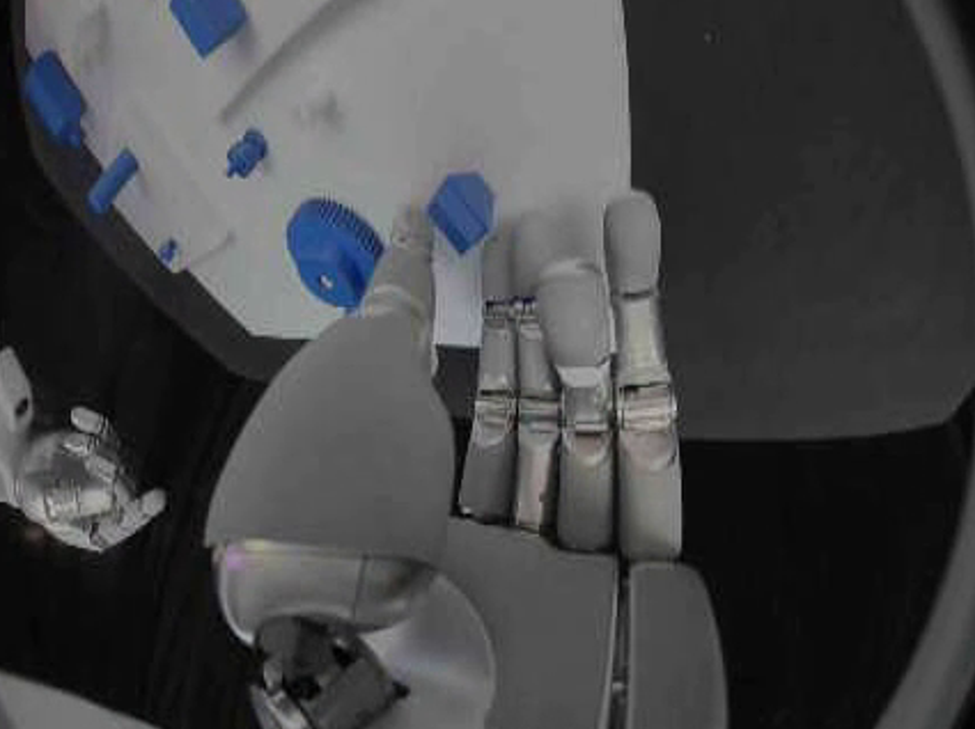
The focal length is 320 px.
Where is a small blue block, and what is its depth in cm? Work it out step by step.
Location: (462, 207)
Edges: (438, 229), (490, 188)
Span in pixels = sqrt((490 - 438)^2 + (229 - 188)^2) = 66 px
Actual span: about 2.5 cm
Distance from the camera = focal length * actual span / span in pixels = 320 * 2.5 / 66 = 12.1 cm
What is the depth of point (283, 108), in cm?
11.1
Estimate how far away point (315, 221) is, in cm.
14.3
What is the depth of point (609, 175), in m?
0.103
